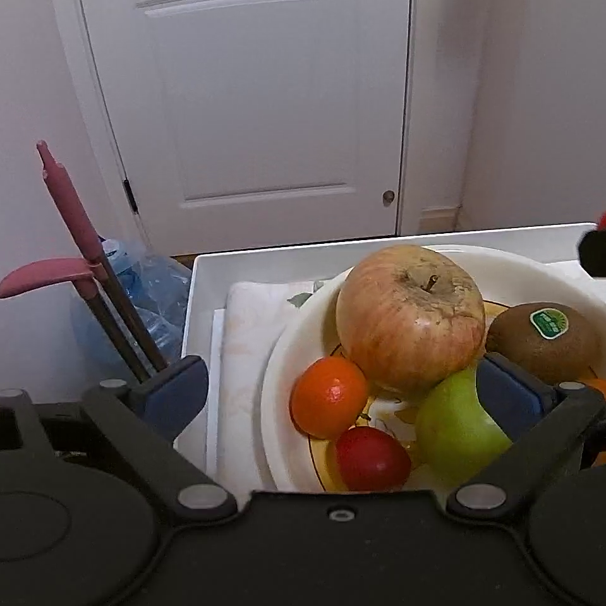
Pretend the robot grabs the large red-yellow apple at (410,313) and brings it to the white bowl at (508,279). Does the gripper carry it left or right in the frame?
right
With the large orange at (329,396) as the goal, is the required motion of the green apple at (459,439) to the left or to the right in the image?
left
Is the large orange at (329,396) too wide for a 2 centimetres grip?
Yes.
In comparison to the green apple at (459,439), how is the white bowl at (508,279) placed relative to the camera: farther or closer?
farther
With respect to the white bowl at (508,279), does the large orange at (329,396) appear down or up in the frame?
down
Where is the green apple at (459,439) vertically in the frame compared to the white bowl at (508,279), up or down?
down
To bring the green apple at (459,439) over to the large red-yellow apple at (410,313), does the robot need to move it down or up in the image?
up
